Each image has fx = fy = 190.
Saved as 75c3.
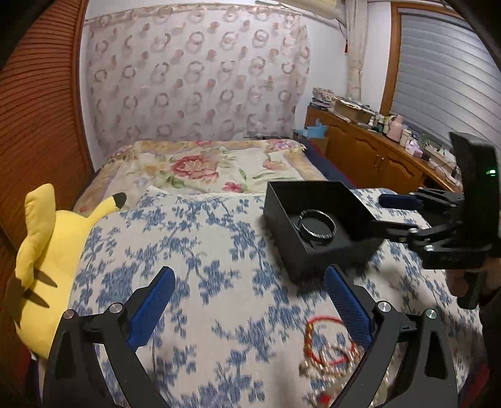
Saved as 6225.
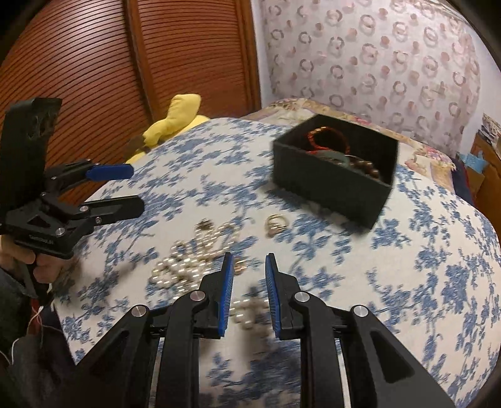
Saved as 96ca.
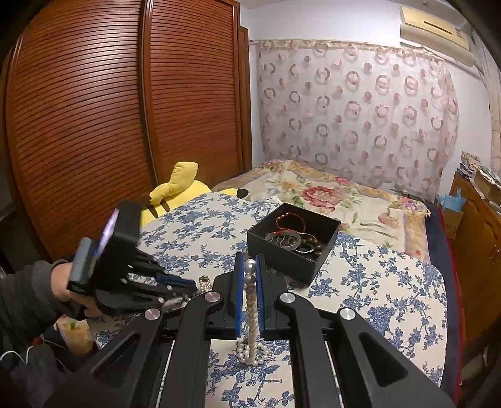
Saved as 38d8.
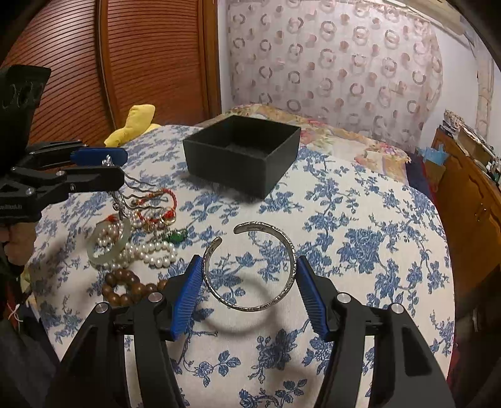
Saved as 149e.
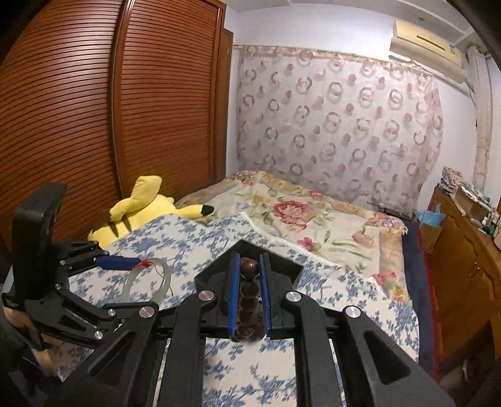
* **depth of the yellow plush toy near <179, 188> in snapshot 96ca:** 0.72 m
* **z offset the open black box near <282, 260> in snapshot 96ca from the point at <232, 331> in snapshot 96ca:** 0.23 m
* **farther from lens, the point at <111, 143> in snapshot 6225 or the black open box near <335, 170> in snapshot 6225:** the point at <111, 143> in snapshot 6225
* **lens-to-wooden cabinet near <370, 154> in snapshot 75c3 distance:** 1.31 m
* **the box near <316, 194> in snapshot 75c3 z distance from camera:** 0.29 m
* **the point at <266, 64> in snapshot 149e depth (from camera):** 1.66 m
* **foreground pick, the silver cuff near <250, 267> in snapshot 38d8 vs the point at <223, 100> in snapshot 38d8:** the silver cuff near <250, 267> in snapshot 38d8
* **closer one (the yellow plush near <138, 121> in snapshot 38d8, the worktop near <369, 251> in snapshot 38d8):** the worktop
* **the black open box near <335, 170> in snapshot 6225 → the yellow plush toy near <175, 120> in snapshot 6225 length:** 0.56 m
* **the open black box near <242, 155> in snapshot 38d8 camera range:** 0.20 m
